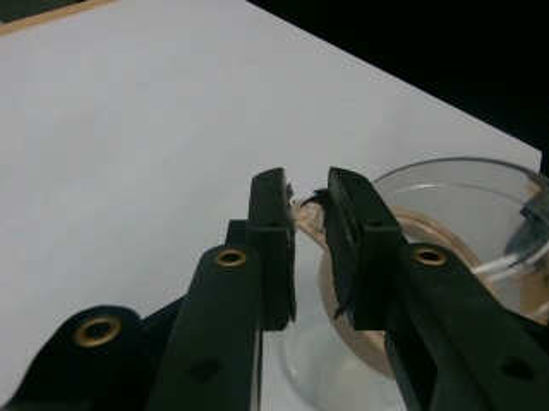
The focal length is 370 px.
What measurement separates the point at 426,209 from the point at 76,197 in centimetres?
21.9

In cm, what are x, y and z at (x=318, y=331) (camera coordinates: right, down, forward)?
(2.8, 7.9, 23.3)

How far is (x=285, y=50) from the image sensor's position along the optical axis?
1.481 feet

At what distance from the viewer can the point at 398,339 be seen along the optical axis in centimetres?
7.6

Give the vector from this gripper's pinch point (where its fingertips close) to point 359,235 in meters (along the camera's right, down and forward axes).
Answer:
(0.012, 0.011, -0.026)

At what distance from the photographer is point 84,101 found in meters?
0.311

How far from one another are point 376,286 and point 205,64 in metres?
0.364

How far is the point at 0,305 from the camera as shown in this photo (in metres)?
0.198

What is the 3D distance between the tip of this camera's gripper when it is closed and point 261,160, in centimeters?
21.7

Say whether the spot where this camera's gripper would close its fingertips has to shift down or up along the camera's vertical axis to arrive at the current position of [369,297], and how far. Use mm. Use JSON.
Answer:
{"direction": "down", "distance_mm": 25}

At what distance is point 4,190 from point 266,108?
0.227 meters

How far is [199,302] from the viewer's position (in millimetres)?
62

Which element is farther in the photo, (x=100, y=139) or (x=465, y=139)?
(x=465, y=139)

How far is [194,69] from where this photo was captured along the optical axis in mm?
381

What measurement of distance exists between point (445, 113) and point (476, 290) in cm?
43.5

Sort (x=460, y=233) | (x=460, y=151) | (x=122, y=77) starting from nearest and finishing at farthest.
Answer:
(x=460, y=233) < (x=122, y=77) < (x=460, y=151)

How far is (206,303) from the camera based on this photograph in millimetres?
61

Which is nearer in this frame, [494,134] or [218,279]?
[218,279]

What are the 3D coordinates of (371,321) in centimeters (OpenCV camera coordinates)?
(2.2, 2.7, 8.5)

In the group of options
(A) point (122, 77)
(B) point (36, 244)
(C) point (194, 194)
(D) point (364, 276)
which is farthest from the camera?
(A) point (122, 77)

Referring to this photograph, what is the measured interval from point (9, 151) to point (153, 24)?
0.761 ft

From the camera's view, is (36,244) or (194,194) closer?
(36,244)

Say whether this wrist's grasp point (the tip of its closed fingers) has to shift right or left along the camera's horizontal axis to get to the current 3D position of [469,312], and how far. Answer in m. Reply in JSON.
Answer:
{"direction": "right", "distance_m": 0.025}

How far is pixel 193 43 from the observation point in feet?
1.353

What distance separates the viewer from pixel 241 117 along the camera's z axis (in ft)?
1.147

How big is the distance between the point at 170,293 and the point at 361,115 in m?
0.280

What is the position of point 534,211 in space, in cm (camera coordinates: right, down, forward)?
(11.0, 0.3, 15.5)
